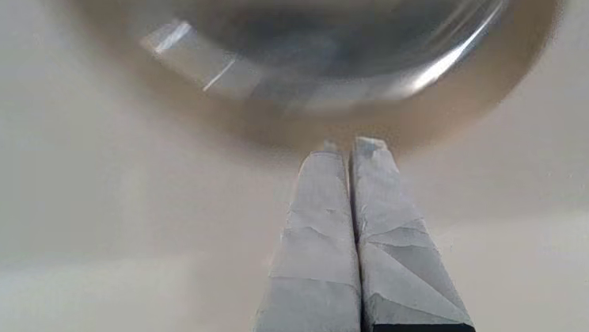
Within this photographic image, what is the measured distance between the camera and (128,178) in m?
0.273

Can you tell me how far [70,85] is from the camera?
0.279 metres

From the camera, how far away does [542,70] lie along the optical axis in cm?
31.4

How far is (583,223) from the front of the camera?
297 millimetres

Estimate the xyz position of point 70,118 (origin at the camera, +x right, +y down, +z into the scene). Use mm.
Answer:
(-119, -25, 275)

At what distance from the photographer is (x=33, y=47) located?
279mm

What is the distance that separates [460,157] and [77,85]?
0.216m

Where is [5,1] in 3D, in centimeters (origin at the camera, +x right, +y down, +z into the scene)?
(-15.6, -8.8, 28.0)

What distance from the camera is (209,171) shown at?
0.280m

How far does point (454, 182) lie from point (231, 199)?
0.126 meters

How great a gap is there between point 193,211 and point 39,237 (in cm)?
7.8

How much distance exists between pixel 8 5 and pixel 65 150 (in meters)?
0.086

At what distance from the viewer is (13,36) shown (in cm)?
27.8

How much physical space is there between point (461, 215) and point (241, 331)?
138 mm

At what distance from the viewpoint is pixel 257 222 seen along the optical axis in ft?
0.909

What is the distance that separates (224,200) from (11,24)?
5.82 inches

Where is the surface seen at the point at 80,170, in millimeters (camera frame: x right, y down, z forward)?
(-112, 3, 269)

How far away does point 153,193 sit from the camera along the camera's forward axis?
27.3 centimetres
